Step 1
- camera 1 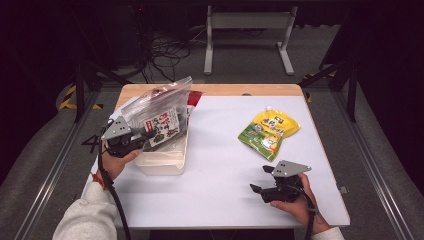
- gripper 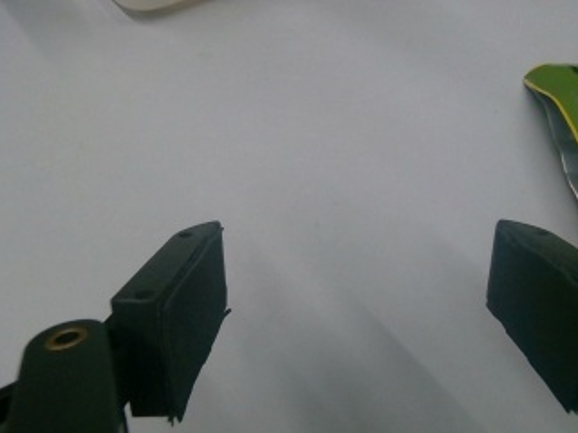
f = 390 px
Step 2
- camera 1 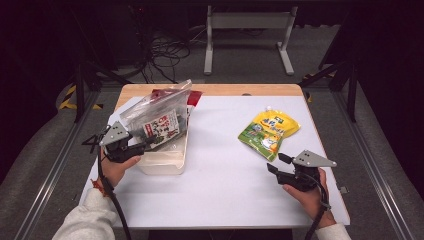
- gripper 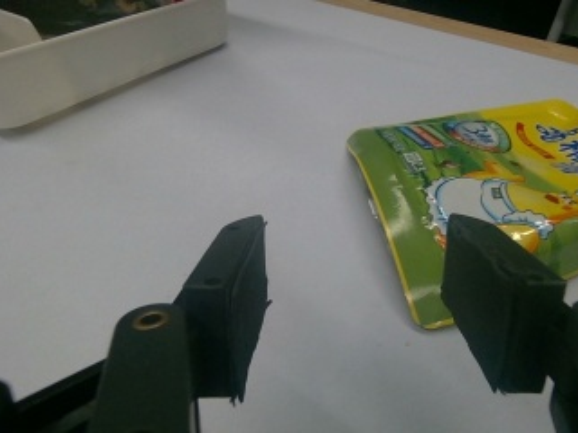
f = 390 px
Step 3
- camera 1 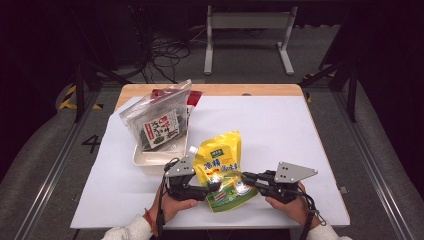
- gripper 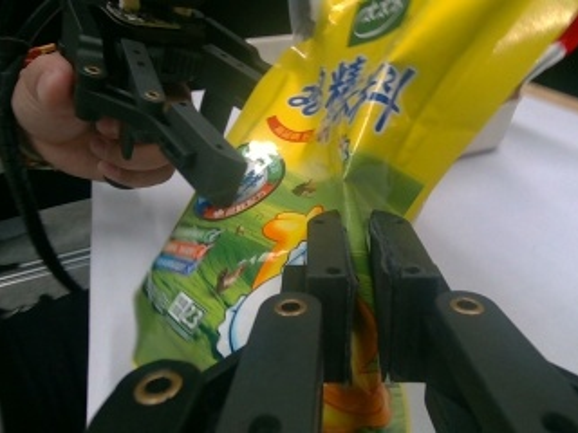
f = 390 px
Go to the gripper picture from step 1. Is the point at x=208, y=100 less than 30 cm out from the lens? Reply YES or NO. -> YES
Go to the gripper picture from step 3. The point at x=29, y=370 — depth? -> approximately 30.9 cm
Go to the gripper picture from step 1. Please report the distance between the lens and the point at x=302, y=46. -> approximately 23.1 cm
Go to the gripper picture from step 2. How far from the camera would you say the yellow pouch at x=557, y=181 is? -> approximately 18.7 cm
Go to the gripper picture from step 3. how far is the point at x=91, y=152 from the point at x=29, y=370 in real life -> approximately 18.3 cm
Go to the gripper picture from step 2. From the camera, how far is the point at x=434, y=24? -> approximately 44.1 cm
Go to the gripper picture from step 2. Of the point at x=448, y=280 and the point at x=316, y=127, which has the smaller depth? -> the point at x=448, y=280
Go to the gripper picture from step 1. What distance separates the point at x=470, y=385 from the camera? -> approximately 11.7 cm
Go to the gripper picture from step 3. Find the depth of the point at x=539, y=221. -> approximately 26.7 cm
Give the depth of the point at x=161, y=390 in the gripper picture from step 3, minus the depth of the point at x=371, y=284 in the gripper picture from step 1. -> -8.3 cm
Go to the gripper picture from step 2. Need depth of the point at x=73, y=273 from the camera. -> approximately 20.1 cm
